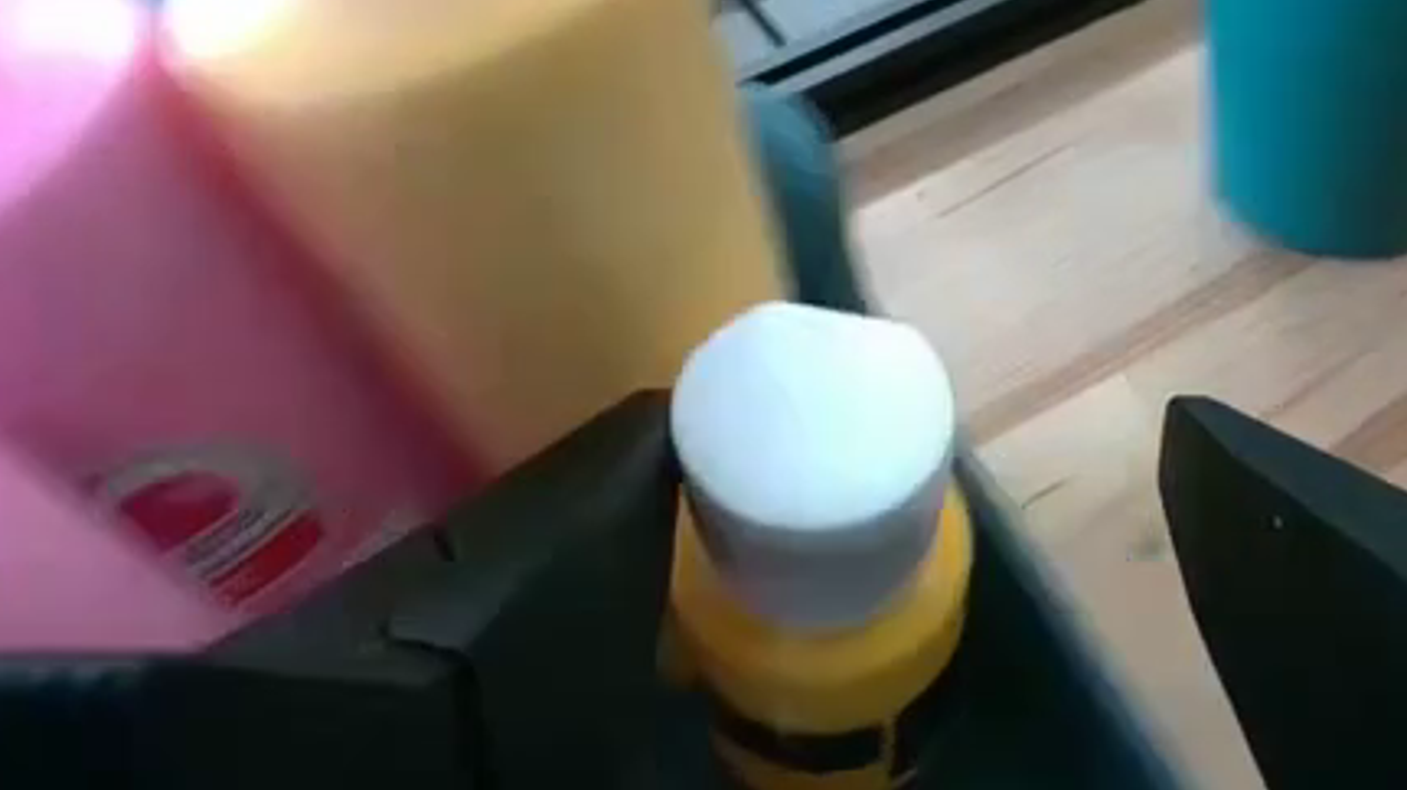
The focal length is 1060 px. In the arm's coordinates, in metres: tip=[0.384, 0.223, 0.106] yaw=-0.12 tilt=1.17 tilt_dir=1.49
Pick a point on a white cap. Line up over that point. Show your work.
White cap: at (817, 406)
Where the gripper would land: (917, 454)
Gap right in the image ≈ -0.009 m
Gap up in the image ≈ -0.005 m (as if seen from straight overhead; perspective puts the point's pixel above the landing spot)
Image right, in the arm's axes = (cos(yaw), sin(yaw)) = (cos(-0.12), sin(-0.12)) = (0.993, -0.120)
Image up, in the arm's axes = (-sin(yaw), cos(yaw)) = (0.120, 0.993)
Move = gap right × image right + gap up × image up = -0.009 × (0.993, -0.120) + (-0.005) × (0.120, 0.993) = (-0.010, -0.004) m
New position = tip + move = (0.384, 0.223) + (-0.010, -0.004) = (0.374, 0.219) m
Length of the move = √((-0.010)² + (-0.004)²) = 0.011 m
Lined up before the move (within 0.02 m)? 0.011 < 0.02, so yes
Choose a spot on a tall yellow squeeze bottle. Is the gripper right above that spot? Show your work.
Tall yellow squeeze bottle: at (445, 60)
Where the gripper would land: (917, 454)
Gap right in the image ≈ -0.036 m
Gap up in the image ≈ 0.005 m
Image right, in the arm's axes = (cos(yaw), sin(yaw)) = (cos(-0.12), sin(-0.12)) = (0.993, -0.120)
Image up, in the arm's axes = (-sin(yaw), cos(yaw)) = (0.120, 0.993)
Move = gap right × image right + gap up × image up = -0.036 × (0.993, -0.120) + 0.005 × (0.120, 0.993) = (-0.035, 0.009) m
New position = tip + move = (0.384, 0.223) + (-0.035, 0.009) = (0.349, 0.232) m
Length of the move = √((-0.035)² + 0.009²) = 0.036 m
Lined up (within 0.02 m)? 0.036 ≥ 0.02, so no
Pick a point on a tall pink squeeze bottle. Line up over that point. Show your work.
Tall pink squeeze bottle: at (24, 246)
Where the gripper would land: (917, 454)
Gap right in the image ≈ -0.069 m
Gap up in the image ≈ -0.006 m (as if seen from straight overhead; perspective puts the point's pixel above the landing spot)
Image right, in the arm's axes = (cos(yaw), sin(yaw)) = (cos(-0.12), sin(-0.12)) = (0.993, -0.120)
Image up, in the arm's axes = (-sin(yaw), cos(yaw)) = (0.120, 0.993)
Move = gap right × image right + gap up × image up = -0.069 × (0.993, -0.120) + (-0.006) × (0.120, 0.993) = (-0.069, 0.002) m
New position = tip + move = (0.384, 0.223) + (-0.069, 0.002) = (0.315, 0.225) m
Length of the move = √((-0.069)² + 0.002²) = 0.069 m
Lined up before the move (within 0.02 m)? 0.069 ≥ 0.02, so no
